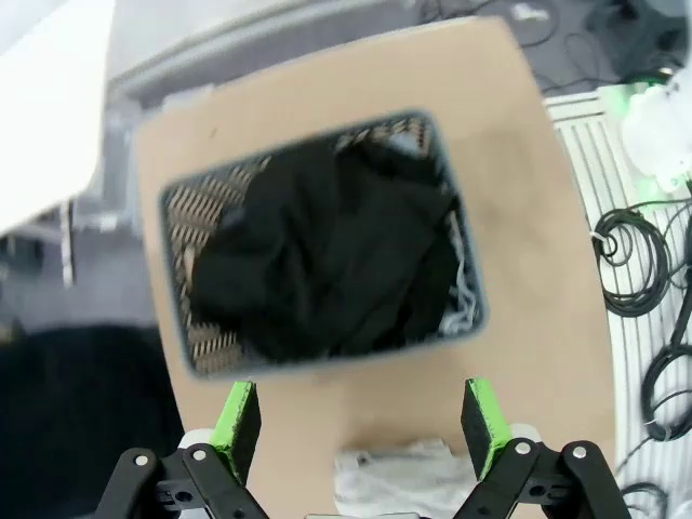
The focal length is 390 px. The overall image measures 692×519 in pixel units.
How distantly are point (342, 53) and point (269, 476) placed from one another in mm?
598

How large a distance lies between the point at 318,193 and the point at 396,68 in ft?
0.914

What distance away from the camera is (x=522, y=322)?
0.436 metres

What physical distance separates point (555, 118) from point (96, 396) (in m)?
0.865

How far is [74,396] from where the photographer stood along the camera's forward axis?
17.35 inches

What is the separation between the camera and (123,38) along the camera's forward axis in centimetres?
136.4

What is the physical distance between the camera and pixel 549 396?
422 millimetres

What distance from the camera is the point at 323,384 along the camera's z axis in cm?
47.2

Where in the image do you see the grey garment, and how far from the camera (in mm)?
(406, 476), 401 mm

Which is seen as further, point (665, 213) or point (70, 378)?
point (665, 213)

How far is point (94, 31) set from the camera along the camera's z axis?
63.0 cm

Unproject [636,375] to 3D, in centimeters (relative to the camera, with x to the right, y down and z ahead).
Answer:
(50.5, 20.5, 52.2)

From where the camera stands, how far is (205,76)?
1.553 metres

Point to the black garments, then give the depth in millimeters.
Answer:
[325,261], 321 millimeters

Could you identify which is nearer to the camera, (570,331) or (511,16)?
(570,331)

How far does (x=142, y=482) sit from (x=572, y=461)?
11.1 cm

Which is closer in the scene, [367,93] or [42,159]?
[367,93]

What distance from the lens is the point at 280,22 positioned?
4.940ft

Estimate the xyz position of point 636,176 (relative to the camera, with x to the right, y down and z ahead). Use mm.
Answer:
(509, -141, 539)
